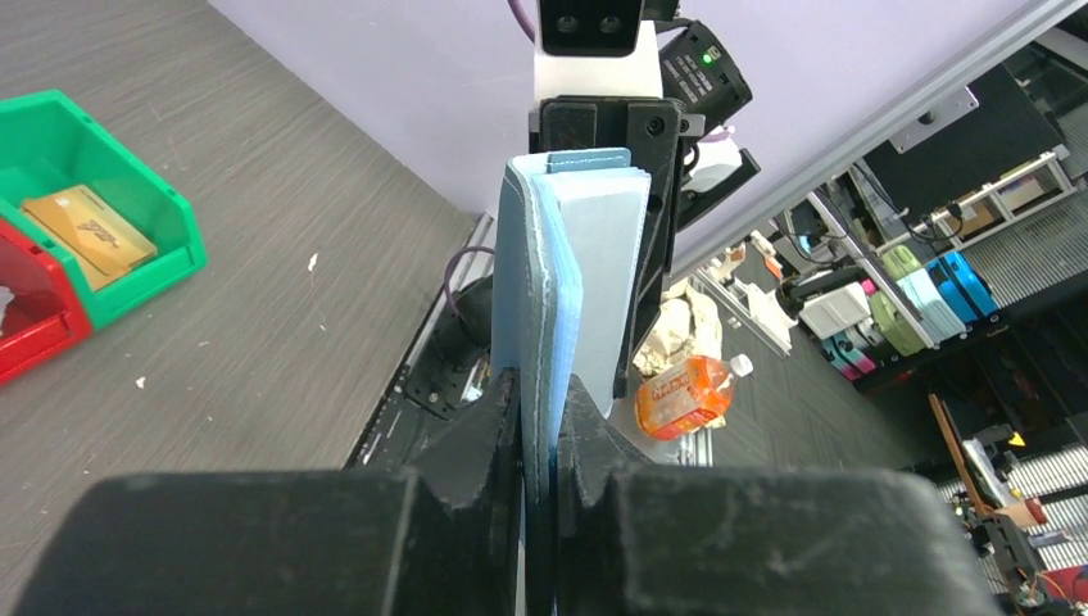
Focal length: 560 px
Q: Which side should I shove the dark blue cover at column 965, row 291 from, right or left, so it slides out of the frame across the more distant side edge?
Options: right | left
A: right
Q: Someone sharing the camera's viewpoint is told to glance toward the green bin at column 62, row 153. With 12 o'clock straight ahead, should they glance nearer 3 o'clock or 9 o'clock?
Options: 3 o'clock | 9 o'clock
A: 9 o'clock
